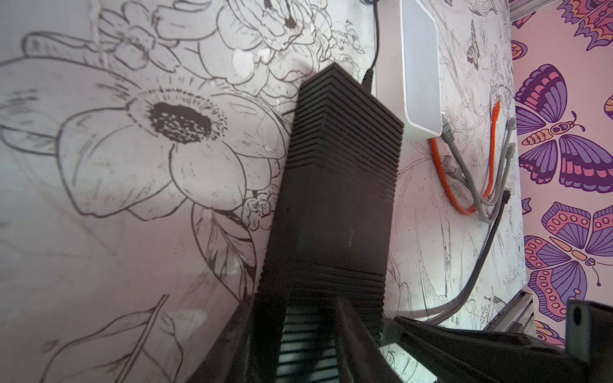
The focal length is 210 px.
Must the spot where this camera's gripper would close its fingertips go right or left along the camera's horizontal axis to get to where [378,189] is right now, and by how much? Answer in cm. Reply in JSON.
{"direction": "right", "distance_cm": 4.6}

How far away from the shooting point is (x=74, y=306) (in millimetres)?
67

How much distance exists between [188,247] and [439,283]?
25.4 cm

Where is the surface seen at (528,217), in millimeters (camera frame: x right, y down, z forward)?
(622, 75, 570)

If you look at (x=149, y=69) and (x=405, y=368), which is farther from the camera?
(x=405, y=368)

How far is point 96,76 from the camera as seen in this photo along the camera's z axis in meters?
0.07

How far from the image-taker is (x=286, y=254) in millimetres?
91

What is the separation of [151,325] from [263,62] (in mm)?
119

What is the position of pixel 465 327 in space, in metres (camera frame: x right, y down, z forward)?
(0.214, 0.164, 0.268)

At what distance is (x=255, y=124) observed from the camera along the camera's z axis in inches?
4.24

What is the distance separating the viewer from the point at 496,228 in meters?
0.36

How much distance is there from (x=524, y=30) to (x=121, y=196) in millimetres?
982

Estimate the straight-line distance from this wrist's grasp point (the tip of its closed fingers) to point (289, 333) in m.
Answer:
0.01

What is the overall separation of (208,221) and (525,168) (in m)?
0.83

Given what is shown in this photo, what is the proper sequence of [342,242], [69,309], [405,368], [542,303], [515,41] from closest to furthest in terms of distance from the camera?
[69,309] < [342,242] < [405,368] < [542,303] < [515,41]

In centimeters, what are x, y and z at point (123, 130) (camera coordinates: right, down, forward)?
(-6.1, -1.9, 7.7)

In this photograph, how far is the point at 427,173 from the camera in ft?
0.73

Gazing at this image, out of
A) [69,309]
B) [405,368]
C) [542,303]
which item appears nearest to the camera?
[69,309]

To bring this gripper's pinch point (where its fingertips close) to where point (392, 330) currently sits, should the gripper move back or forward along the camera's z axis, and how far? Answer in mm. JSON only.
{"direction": "forward", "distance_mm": 40}

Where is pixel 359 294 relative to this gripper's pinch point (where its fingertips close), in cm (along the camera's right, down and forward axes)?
(3.3, -0.2, 1.0)

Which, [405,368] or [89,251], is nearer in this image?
[89,251]

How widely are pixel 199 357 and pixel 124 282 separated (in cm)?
4.1

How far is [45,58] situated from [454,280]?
1.163 feet

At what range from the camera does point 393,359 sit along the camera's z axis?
0.561 ft

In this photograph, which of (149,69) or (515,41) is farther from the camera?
(515,41)

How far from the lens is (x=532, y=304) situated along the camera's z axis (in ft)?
1.79

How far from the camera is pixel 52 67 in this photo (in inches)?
2.63
